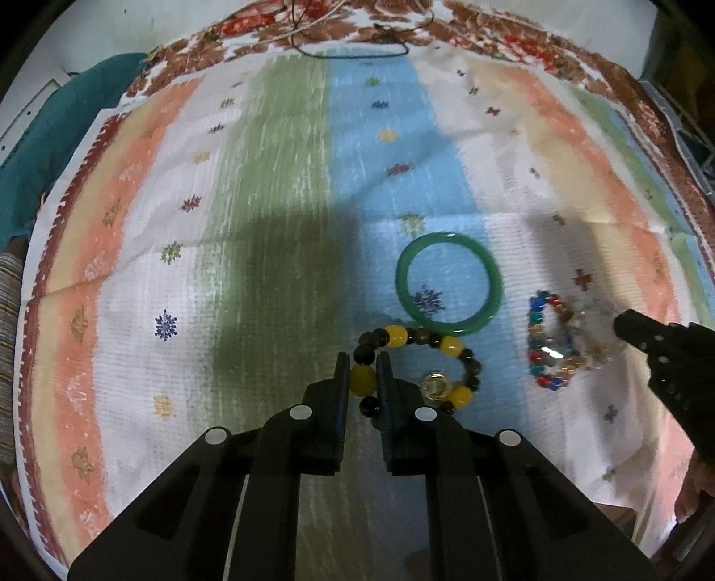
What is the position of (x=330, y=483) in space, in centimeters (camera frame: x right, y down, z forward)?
(-1.8, 10.8, 13.0)

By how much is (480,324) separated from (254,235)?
0.561 feet

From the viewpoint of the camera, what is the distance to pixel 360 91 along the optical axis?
26.3cm

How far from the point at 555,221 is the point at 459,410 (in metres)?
0.182

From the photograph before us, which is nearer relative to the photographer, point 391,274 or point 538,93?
point 391,274

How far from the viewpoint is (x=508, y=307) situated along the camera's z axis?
0.170m

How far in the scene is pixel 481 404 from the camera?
15.0 cm

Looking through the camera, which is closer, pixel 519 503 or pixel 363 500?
pixel 519 503

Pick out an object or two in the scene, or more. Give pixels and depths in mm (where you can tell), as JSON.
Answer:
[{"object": "yellow-and-dark bead bracelet", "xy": [452, 345]}, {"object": "dark cord", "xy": [353, 57]}, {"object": "striped cloth", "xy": [277, 250], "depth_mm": 186}, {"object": "green bangle", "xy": [449, 284]}, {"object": "multicolour bead bracelet", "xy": [544, 341]}]

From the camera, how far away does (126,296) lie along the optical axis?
0.167m

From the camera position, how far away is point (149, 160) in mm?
232

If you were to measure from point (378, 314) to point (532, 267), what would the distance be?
12.4 cm

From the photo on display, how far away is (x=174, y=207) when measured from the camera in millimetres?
202

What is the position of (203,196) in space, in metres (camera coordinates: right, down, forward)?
(-0.141, -0.088, 0.205)

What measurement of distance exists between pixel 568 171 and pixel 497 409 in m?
0.270

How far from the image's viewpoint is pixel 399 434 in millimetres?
70

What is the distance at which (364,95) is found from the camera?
0.259 metres

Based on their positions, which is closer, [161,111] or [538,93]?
[161,111]
